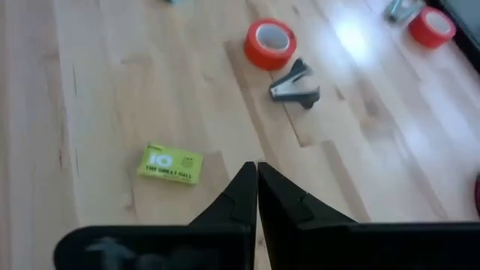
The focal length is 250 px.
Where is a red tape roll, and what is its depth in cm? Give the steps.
Location: (271, 41)
Edge pixels: (258, 67), (280, 22)
Apparent size = sqrt((280 - 258)^2 + (67 - 22)^2) = 50 px
Actual size: about 6.4 cm
Depth = focal length * actual size / apparent size = 250 * 6.4 / 50 = 32.0 cm
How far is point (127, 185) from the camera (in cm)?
21.9
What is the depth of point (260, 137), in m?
0.267
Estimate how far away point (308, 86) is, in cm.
30.8
